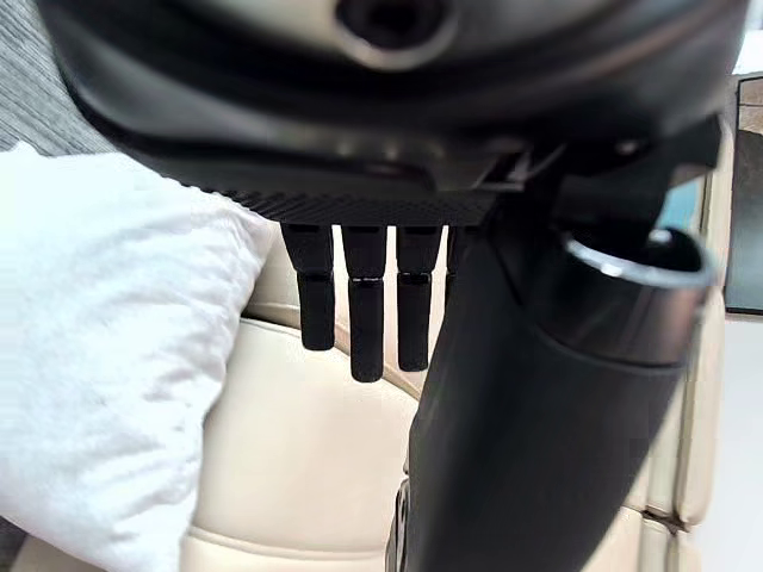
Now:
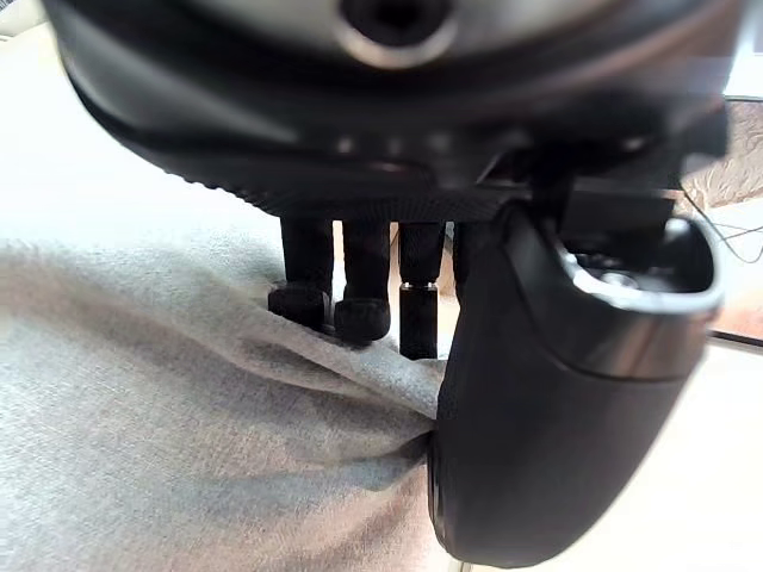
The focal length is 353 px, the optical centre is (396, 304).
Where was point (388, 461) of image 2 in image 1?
out of view
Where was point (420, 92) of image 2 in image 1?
on the gripper
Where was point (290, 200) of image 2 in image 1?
on the gripper
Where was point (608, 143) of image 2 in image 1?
on the gripper
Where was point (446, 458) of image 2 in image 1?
on the gripper
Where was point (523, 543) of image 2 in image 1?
out of view
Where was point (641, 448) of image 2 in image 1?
on the gripper
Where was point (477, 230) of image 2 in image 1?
on the gripper
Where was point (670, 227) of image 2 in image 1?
on the gripper
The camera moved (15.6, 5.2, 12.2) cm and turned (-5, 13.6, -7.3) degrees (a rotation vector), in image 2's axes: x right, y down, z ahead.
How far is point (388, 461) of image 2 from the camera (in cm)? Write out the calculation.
Match in image 1: out of view, so can't triangulate
Depth ≈ 9.7 cm
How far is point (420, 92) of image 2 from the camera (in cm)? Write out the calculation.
Match in image 1: it moves with the camera, so can't triangulate
Depth ≈ 4.2 cm
